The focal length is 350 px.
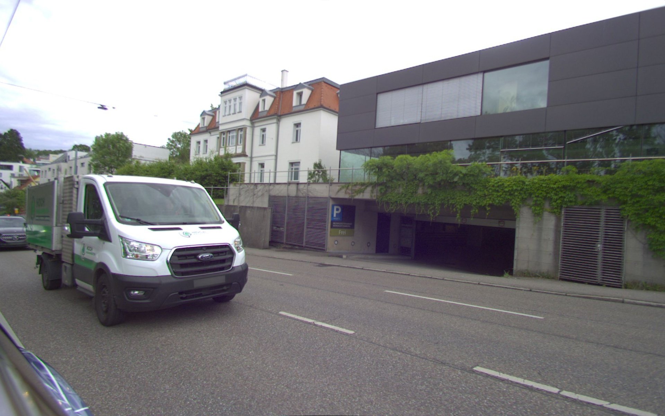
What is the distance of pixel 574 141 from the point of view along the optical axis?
52.7 feet

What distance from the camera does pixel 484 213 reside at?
14003 mm

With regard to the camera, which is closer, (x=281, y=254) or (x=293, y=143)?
(x=281, y=254)

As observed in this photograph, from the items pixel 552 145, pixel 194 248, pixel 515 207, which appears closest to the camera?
pixel 194 248

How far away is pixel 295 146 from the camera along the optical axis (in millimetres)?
29996

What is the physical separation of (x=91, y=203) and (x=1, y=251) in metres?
13.5

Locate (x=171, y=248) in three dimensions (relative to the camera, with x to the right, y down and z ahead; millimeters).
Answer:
(-2683, 697, 5938)

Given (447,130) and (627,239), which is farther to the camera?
(447,130)

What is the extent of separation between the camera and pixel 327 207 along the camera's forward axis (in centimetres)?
1689

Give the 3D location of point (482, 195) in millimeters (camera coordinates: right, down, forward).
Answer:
(5328, -380, 11873)

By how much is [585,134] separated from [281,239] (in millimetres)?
14532

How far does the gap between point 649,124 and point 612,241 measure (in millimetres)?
6828

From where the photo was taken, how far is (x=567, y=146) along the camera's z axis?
1620 centimetres

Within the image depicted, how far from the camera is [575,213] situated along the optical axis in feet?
39.5

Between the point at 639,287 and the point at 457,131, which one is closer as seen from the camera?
the point at 639,287

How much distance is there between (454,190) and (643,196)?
16.6 ft

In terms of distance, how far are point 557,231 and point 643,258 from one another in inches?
79.2

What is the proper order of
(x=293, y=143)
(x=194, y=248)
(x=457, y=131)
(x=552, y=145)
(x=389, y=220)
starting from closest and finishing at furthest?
(x=194, y=248) → (x=552, y=145) → (x=457, y=131) → (x=389, y=220) → (x=293, y=143)

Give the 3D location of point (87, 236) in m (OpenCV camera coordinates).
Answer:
(-3.67, 0.44, 5.30)

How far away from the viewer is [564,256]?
404 inches

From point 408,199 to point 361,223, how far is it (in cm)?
491

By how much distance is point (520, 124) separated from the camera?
15.7 m

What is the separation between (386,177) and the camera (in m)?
14.5
